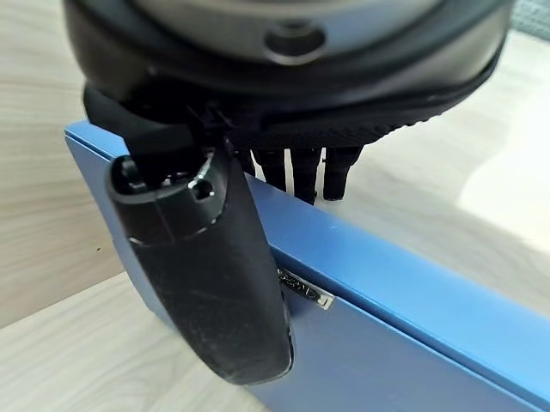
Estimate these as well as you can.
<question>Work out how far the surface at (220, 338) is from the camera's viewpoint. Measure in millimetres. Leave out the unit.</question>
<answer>78</answer>
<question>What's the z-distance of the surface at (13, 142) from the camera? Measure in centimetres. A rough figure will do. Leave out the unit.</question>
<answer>16</answer>
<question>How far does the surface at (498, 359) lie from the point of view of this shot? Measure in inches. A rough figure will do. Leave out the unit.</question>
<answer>3</answer>
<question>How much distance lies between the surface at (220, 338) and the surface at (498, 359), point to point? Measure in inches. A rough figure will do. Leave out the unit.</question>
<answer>3</answer>
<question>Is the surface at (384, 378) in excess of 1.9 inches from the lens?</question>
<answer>yes</answer>
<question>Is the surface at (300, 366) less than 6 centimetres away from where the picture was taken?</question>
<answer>no</answer>
